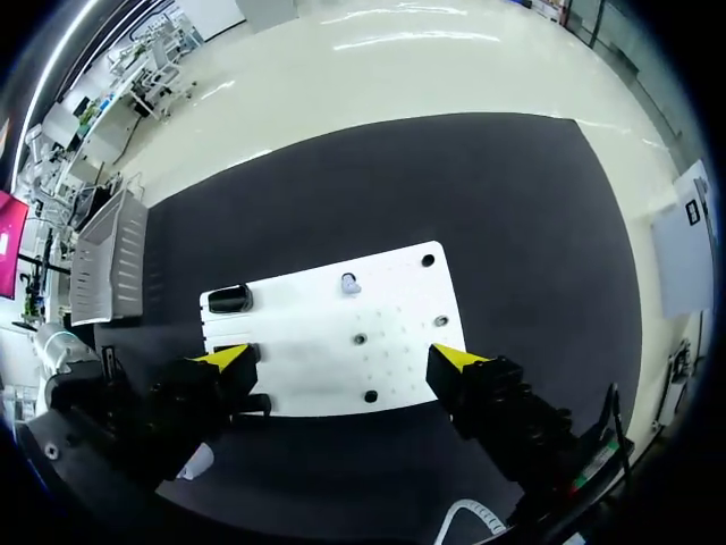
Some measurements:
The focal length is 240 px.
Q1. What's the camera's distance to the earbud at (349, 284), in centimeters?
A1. About 20.6 centimeters.

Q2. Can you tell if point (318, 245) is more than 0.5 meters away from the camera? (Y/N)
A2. N

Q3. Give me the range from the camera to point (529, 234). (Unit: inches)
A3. It's roughly 8.6 inches from the lens.

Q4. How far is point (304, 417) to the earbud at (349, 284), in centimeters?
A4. Approximately 15.7 centimeters.

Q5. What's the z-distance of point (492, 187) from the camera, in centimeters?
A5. 23.8 centimeters or so.

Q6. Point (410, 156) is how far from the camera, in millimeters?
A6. The depth is 265 millimeters.

